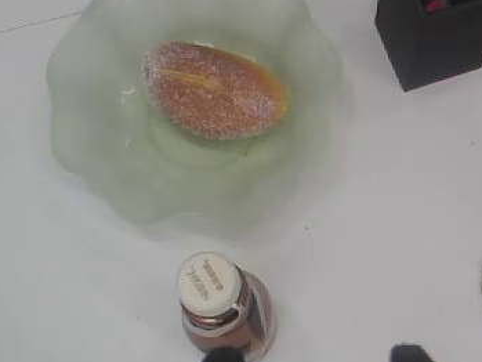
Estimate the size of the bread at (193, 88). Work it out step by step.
Real span ≈ 11.1 cm
Endpoints: (144, 74), (284, 115)
Span in the image = √((284 − 144)² + (115 − 74)²) = 146 px
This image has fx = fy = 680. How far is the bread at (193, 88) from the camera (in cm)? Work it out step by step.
Distance from the camera = focal length × real span / span in the image = 680 × 11.1 / 146 = 51.7 cm
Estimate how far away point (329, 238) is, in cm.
52.1
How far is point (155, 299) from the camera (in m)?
0.508
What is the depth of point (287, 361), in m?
0.493
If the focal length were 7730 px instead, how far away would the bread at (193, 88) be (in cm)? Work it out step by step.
Distance from the camera = focal length × real span / span in the image = 7730 × 11.1 / 146 = 587.7 cm
